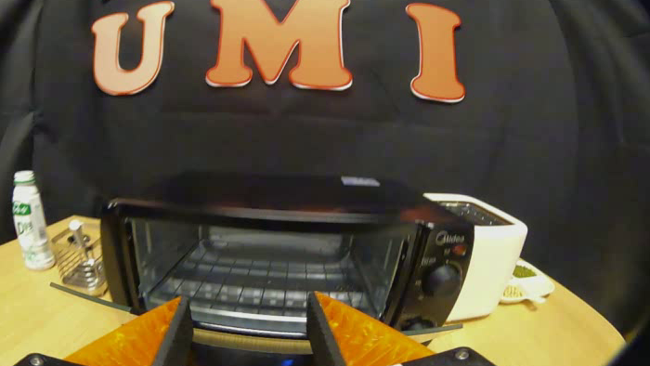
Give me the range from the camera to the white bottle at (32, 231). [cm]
28.6 cm
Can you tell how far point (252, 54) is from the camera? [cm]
62.1 cm
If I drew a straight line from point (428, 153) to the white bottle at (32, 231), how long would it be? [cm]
79.8 cm
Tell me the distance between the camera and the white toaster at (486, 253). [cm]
31.3 cm
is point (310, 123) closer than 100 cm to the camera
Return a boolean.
true
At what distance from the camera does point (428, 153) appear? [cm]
69.2 cm
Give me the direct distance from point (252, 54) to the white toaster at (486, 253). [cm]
63.0 cm
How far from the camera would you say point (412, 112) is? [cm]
67.2 cm
